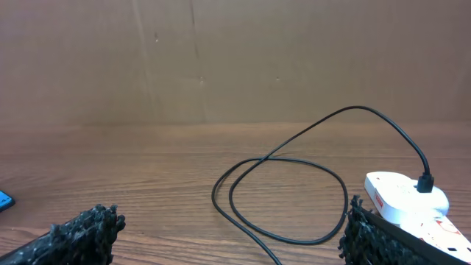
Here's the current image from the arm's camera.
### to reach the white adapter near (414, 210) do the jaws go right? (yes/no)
yes

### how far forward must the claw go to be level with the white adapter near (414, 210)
approx. 134 mm

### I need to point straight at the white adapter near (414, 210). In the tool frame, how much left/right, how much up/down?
right: 202 mm, down: 119 mm

